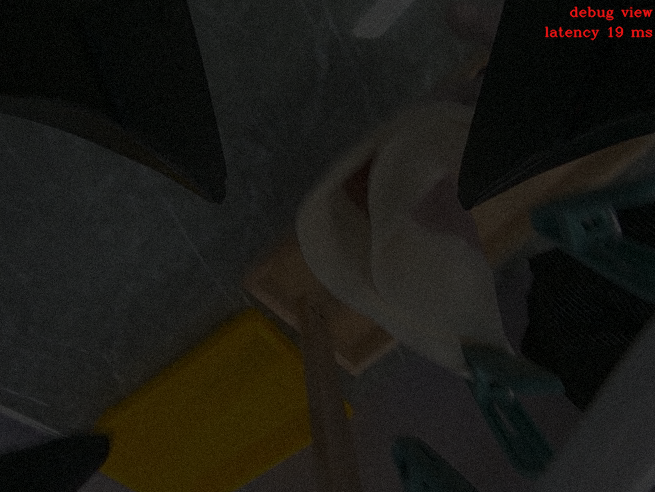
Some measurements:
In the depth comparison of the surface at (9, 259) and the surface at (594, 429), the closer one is the surface at (594, 429).
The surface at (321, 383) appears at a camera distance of 44.4 cm.
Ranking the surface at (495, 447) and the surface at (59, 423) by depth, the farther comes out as the surface at (59, 423).
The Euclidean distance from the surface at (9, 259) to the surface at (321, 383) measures 44.5 cm.
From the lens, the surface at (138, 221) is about 53.0 cm away.
